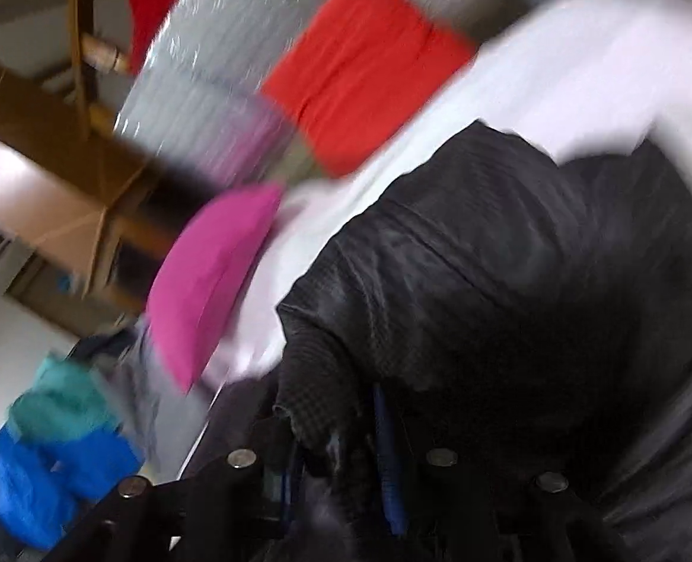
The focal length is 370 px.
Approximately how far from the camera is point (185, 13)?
665 millimetres

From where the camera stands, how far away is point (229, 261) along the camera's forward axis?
59.5 centimetres

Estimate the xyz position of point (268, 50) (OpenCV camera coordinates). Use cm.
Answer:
(-18.8, -58.2, 76.7)

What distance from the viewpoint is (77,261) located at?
99.9 cm

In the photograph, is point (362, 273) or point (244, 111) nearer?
point (362, 273)

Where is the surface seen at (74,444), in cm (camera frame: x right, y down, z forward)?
(-69.8, 41.8, 67.3)

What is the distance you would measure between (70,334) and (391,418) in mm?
4961

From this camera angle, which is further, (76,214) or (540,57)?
(76,214)

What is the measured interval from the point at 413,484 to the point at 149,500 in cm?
5.6

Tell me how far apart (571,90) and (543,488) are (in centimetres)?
37.2

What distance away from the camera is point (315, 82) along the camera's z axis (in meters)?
0.731

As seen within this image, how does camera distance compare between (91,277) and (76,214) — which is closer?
(76,214)

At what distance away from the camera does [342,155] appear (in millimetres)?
717

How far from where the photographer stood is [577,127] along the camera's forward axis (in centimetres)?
25.7

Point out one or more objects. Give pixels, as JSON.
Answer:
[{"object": "sleeve", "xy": [477, 255]}]

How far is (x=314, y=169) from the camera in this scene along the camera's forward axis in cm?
103.2

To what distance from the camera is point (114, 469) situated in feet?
2.172

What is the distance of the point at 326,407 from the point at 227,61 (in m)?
0.959
